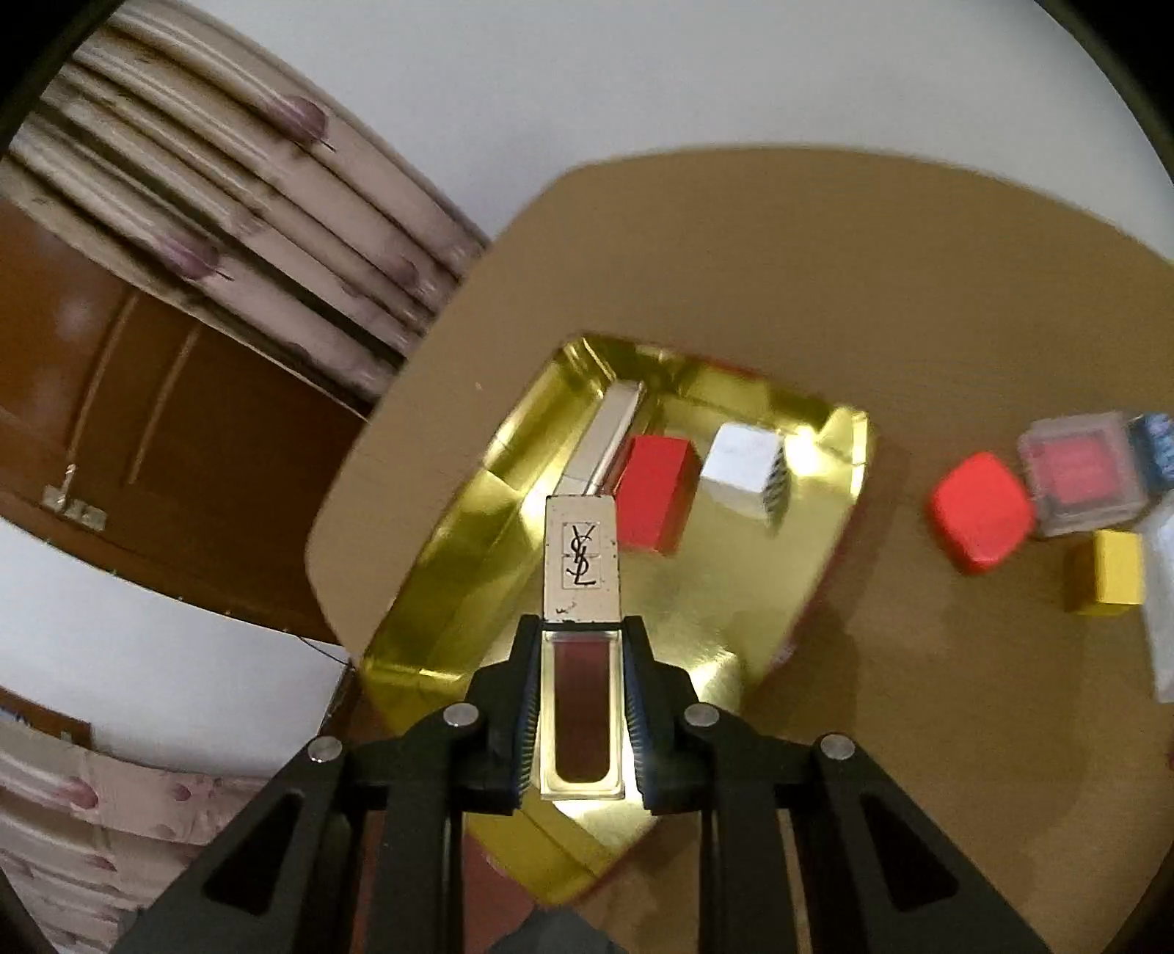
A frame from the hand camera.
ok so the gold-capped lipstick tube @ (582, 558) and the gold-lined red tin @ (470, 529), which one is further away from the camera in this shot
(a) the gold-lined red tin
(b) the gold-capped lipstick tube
a
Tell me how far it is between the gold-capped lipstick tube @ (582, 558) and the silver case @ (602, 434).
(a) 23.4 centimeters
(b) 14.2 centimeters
b
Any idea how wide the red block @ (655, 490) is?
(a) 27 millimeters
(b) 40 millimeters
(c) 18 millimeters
b
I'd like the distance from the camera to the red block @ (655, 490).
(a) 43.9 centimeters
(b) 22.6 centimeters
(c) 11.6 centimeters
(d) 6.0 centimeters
b
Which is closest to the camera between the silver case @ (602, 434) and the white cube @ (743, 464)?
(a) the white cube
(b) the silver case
a
